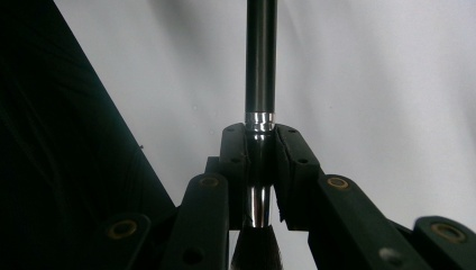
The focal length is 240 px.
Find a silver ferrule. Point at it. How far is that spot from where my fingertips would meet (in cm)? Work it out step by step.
Where the fingertips would meet: pixel (256, 149), depth ≈ 11.2 cm
Silver ferrule: pixel (258, 120), depth ≈ 8.7 cm
Forward = object depth - fingertip depth = 8.7 - 11.2 = -2.5 cm
Right of the fingertips ≈ -0.1 cm
Down from the fingertips ≈ -1.2 cm
Straight-line distance = sqrt(forward^2 + right^2 + down^2) = sqrt((-2.5)^2 + (-0.1)^2 + (-1.2)^2) = 2.8 cm
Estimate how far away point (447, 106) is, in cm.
17.8
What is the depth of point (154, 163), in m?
0.201
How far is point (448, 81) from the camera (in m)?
0.174
